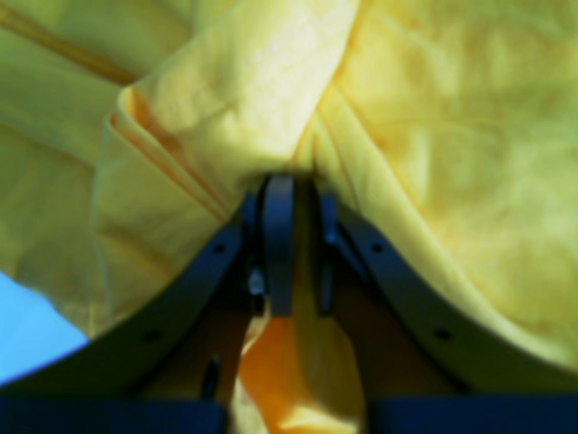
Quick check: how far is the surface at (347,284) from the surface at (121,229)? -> 0.087 metres.
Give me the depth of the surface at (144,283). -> 0.126 metres.
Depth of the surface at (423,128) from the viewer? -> 0.109 metres.
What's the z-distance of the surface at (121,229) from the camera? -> 0.125 metres.
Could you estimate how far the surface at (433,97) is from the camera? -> 0.108 metres.
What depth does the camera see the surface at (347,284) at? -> 0.090 metres.
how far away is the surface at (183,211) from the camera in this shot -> 0.122 metres.
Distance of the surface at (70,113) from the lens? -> 0.133 metres.
